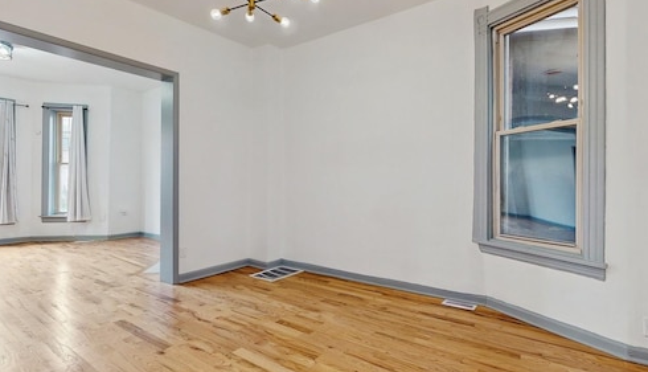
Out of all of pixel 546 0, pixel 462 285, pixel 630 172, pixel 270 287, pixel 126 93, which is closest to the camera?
pixel 630 172

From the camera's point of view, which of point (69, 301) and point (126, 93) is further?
point (126, 93)

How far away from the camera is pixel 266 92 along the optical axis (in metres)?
4.53

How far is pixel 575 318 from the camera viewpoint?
226cm

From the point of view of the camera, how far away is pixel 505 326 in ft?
8.33

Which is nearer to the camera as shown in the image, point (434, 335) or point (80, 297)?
point (434, 335)

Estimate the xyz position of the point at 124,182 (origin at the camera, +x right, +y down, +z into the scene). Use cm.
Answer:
(-405, -8, 709)

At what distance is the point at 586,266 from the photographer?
85.1 inches

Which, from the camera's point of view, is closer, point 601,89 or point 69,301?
point 601,89

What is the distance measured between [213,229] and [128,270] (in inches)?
51.8

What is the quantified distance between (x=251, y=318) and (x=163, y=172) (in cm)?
203

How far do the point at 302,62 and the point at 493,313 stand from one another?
359 cm

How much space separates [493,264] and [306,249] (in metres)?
2.28

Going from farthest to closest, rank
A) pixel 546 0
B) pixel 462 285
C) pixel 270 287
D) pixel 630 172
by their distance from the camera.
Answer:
pixel 270 287
pixel 462 285
pixel 546 0
pixel 630 172

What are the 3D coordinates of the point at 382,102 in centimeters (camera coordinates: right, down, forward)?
(67, -92, 358)

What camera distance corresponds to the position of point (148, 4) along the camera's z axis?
3525mm

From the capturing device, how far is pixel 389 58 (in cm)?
353

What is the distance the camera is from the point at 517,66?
2.78 m

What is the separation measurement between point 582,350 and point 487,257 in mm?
957

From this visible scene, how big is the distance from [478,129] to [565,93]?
0.71m

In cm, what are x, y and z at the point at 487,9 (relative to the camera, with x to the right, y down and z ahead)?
(150, -160, 286)

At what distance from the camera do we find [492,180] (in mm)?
2882

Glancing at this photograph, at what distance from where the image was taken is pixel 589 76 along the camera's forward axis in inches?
85.1
